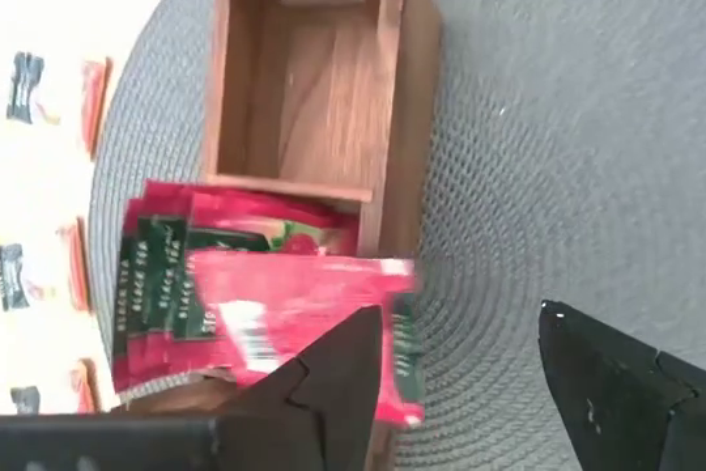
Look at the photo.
From the camera's perspective, does the top packet @ (311,304) sit right or left of the hand?
=> left
Holding the tray @ (303,105) in place, does the gripper have to shift left to align with it horizontally?
=> yes
Down or up in the image: which way moves the gripper toward the tray @ (303,105)?
=> up
